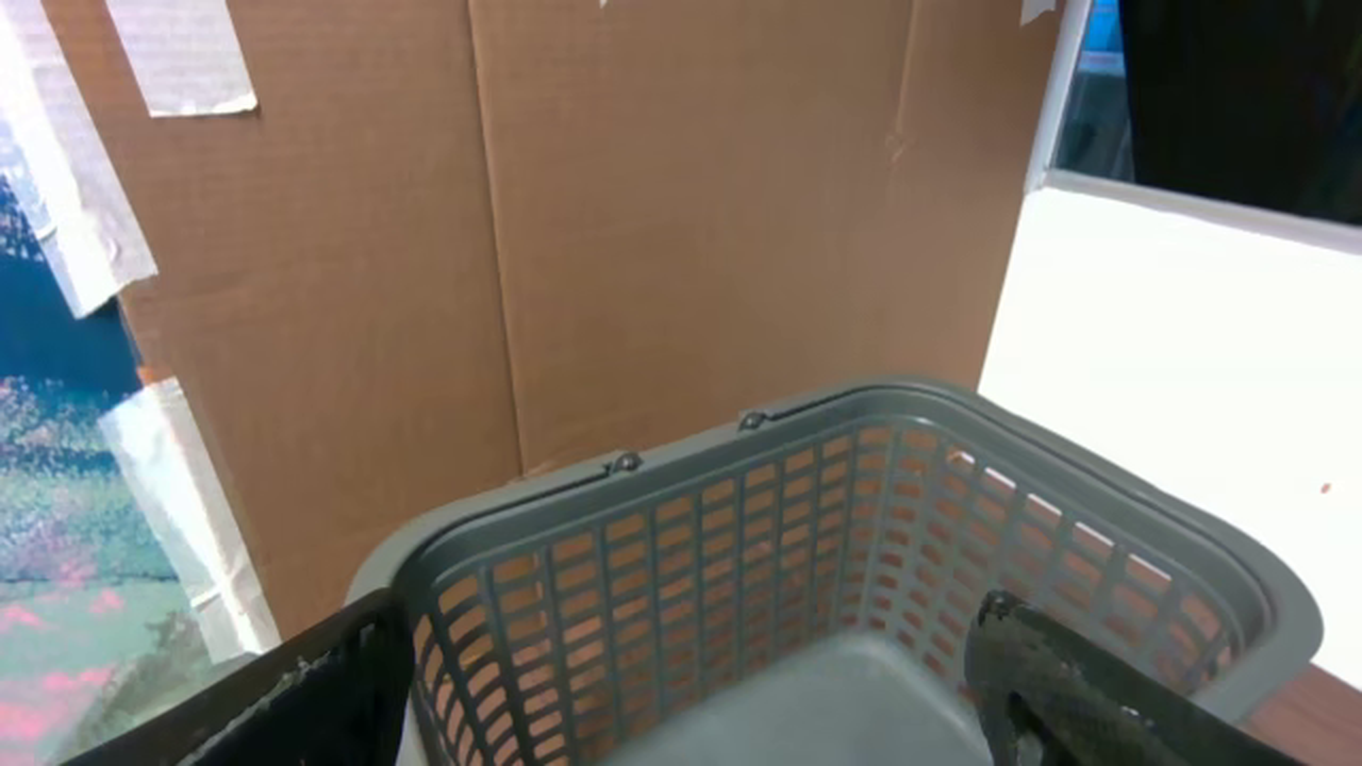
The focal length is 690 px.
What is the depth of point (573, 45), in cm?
43.1
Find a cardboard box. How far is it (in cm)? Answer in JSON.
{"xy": [569, 222], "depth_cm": 47.8}
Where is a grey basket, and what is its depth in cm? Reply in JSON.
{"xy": [618, 584], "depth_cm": 44.8}
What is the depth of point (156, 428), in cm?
39.7
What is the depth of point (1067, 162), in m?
0.755
